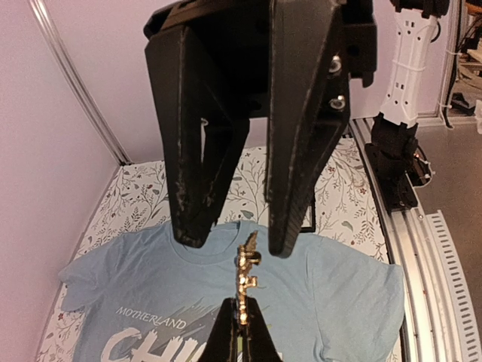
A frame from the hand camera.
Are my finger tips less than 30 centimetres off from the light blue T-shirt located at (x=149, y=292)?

no

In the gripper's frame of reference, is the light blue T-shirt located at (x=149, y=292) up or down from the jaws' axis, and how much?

down by 29.9 centimetres

